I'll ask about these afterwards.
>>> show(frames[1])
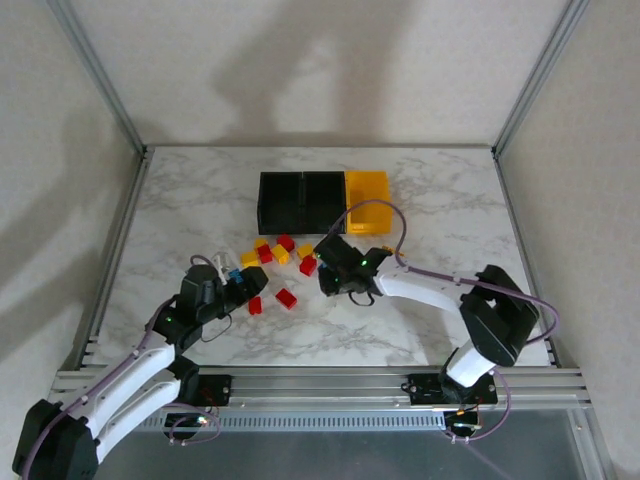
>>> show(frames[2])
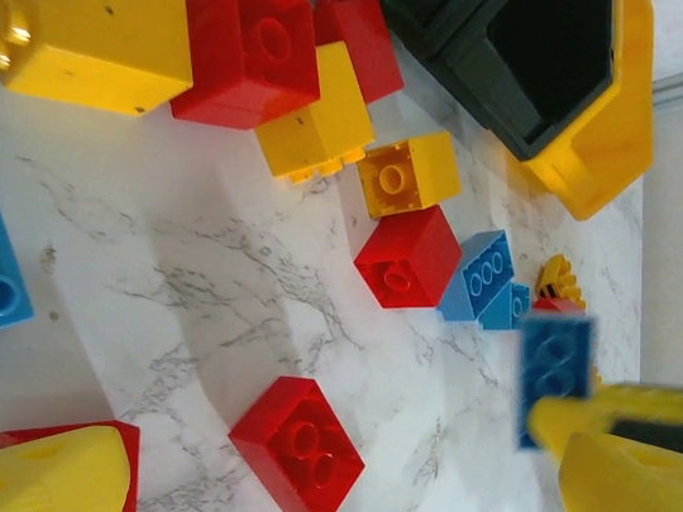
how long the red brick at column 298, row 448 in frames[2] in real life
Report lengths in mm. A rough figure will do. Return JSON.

{"answer_mm": 52}

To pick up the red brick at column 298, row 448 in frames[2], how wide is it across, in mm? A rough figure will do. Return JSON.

{"answer_mm": 36}

